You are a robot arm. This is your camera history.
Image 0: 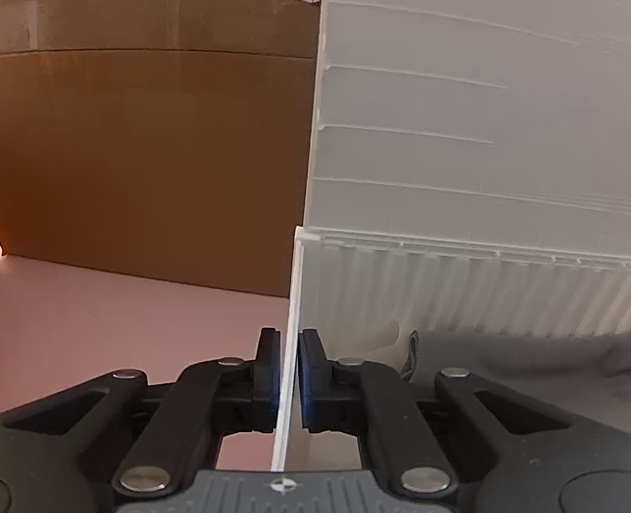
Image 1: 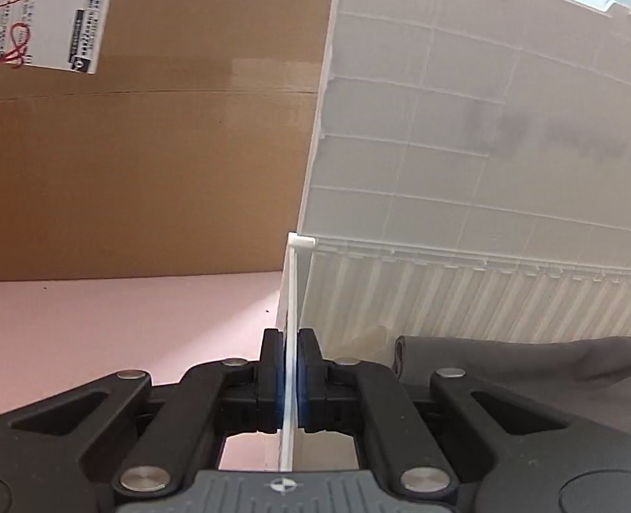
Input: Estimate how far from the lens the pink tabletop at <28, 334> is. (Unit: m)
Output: Roughly 0.269 m.
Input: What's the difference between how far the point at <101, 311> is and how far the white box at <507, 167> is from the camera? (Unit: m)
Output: Roughly 0.152 m.
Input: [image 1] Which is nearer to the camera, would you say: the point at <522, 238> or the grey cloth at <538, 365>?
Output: The point at <522, 238>.
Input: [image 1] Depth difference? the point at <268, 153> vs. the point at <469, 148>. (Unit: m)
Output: Roughly 0.153 m.
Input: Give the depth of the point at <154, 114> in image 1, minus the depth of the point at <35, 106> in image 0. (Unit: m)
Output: 0.052 m.
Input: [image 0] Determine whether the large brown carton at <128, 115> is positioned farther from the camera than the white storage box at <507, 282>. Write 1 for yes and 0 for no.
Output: 1
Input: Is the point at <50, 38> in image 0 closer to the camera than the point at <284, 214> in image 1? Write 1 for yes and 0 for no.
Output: 1
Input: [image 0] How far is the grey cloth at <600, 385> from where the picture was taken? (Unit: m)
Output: Roughly 0.193 m.
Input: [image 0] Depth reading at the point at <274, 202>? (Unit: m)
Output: Roughly 0.235 m.
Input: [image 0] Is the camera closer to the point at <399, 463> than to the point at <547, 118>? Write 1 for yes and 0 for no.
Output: 1
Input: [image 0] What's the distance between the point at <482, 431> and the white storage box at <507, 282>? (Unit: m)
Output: Roughly 0.114 m.
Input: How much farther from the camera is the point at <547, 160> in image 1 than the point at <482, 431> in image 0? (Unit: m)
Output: 0.069 m.
